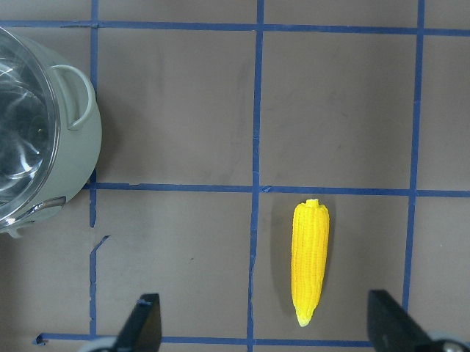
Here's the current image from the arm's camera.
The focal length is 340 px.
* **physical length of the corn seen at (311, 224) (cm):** 18.8
